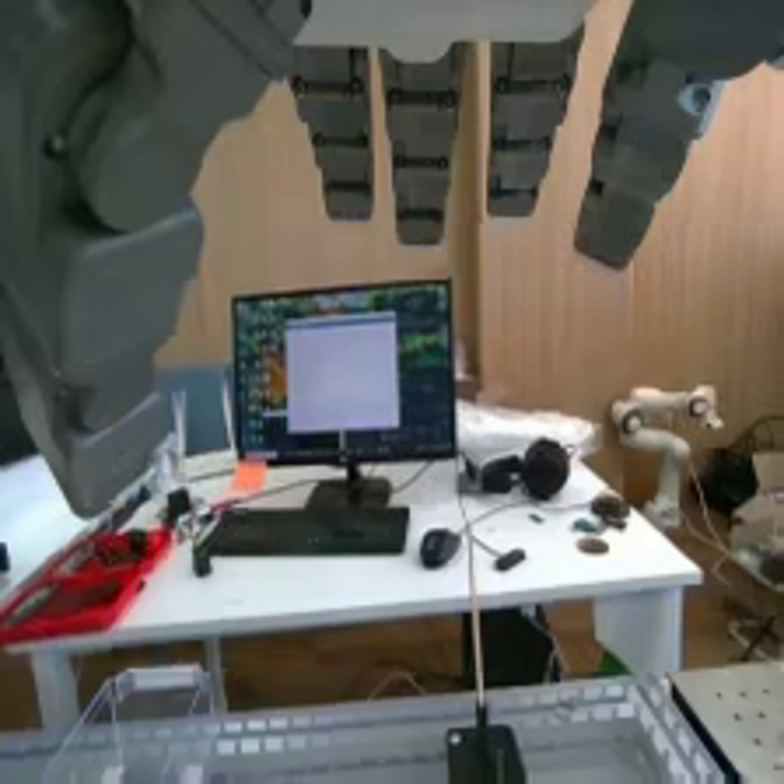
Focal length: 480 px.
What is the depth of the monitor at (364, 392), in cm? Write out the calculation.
True size ≈ 54.6 cm
Endpoints: (236, 392), (453, 392)
Size in the image = 453 - 236 = 217 px
Depth = focal length × true size / size in the image = 480 × 54.6 / 217 = 120.8 cm
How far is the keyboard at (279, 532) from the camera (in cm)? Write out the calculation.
True size ≈ 43.4 cm
Endpoints: (211, 532), (404, 532)
Size in the image = 404 - 211 = 193 px
Depth = focal length × true size / size in the image = 480 × 43.4 / 193 = 107.9 cm
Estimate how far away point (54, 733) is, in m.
0.517
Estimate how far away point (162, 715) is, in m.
0.501
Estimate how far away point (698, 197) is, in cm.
271.0
